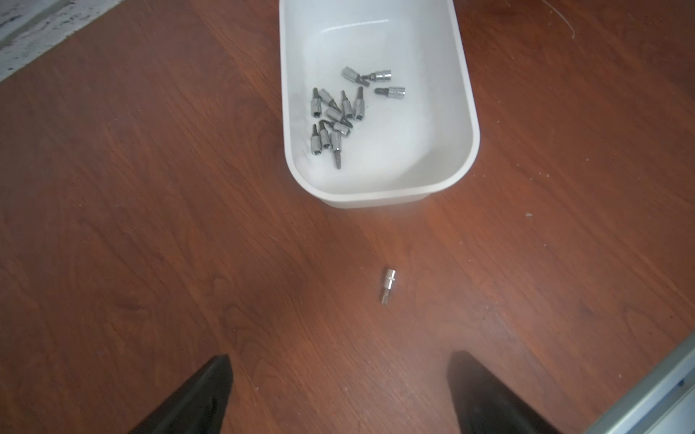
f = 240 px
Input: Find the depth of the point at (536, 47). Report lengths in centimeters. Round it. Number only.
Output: 29
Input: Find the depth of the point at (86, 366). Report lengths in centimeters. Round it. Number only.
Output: 26
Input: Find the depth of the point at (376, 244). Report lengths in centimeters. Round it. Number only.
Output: 26
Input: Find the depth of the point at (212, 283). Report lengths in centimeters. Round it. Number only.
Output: 26
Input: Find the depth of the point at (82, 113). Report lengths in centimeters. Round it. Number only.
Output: 33
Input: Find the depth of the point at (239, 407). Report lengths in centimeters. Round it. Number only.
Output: 24
